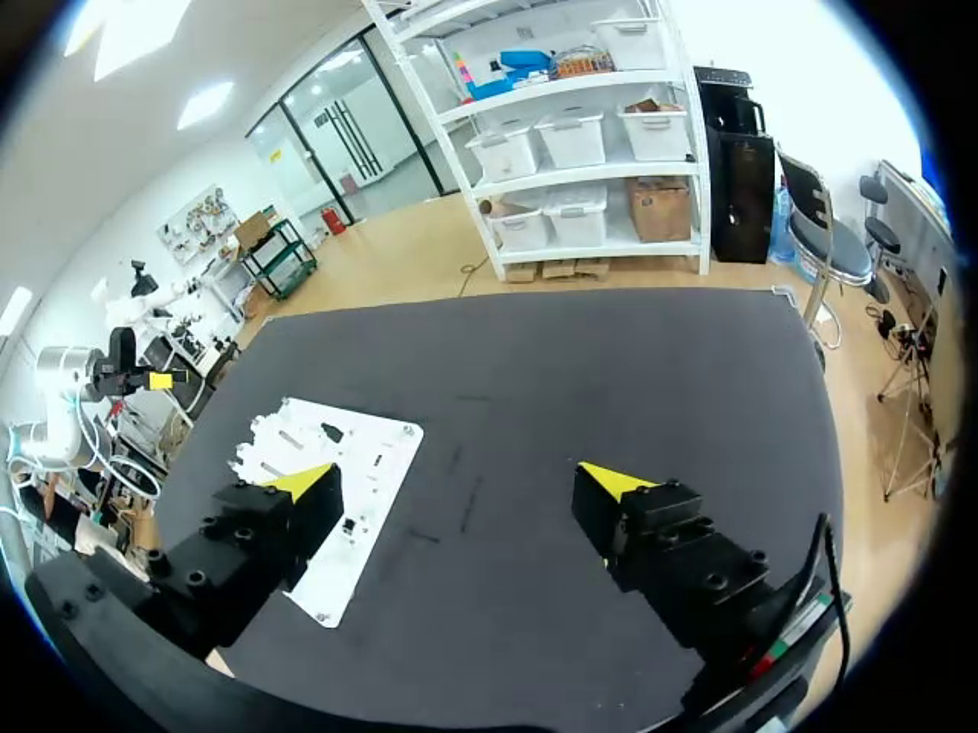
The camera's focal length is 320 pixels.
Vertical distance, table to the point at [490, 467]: 0.0 cm
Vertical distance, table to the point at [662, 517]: 19.8 cm
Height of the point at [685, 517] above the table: 19.4 cm
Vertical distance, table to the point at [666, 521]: 19.7 cm
